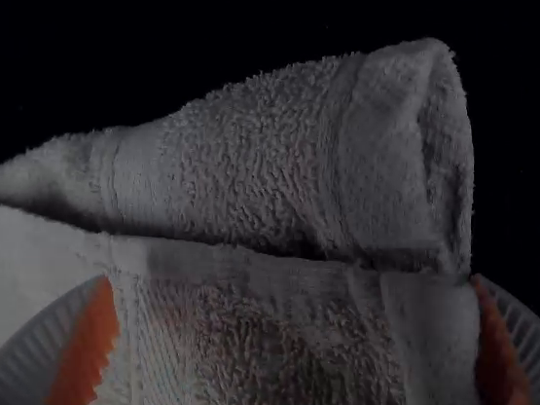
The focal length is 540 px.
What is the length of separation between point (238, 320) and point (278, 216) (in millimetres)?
26

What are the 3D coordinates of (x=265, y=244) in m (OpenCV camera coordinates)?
(-0.001, 0.010, 0.127)

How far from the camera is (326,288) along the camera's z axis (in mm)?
116

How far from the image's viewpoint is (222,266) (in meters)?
0.13

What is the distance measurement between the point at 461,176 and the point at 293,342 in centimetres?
5.1

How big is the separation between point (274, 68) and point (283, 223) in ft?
0.13

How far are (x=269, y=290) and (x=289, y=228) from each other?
0.049 ft

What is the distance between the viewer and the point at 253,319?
12.3 centimetres

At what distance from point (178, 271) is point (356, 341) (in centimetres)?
5.0

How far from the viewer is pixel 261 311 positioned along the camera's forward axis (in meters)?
0.12

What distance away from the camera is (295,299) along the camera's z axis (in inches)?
4.68

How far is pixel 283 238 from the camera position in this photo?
4.88 inches

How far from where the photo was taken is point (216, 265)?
0.13m

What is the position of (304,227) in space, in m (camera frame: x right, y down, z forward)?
(0.008, 0.006, 0.120)

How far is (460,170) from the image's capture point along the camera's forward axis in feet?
0.34

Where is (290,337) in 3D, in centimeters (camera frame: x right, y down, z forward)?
(0.5, 3.0, 11.8)

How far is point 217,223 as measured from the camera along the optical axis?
5.19 inches
